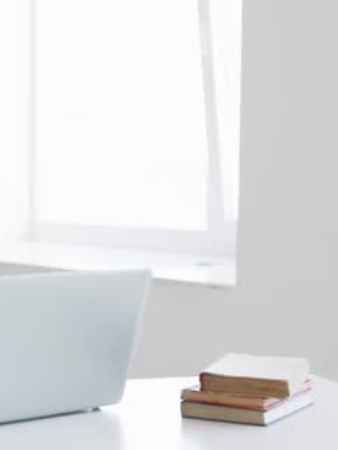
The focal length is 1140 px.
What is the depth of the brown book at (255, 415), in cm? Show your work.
Edges: (181, 414), (311, 404)
Actual size ~ 20.2 cm
Size in the image = sqrt((311 - 181)**2 + (414 - 404)**2) = 130 px
Distance from the camera = focal length * actual size / size in the image = 1140 * 20.2 / 130 = 177.1 cm
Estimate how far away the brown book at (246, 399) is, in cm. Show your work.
Edges: (180, 394), (309, 394)
Actual size ~ 19.8 cm
Size in the image = 309 - 180 = 129 px
Distance from the camera = focal length * actual size / size in the image = 1140 * 19.8 / 129 = 175.0 cm
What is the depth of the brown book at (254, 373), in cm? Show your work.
Edges: (200, 372), (310, 378)
Actual size ~ 17.3 cm
Size in the image = sqrt((310 - 200)**2 + (378 - 372)**2) = 110 px
Distance from the camera = focal length * actual size / size in the image = 1140 * 17.3 / 110 = 179.3 cm
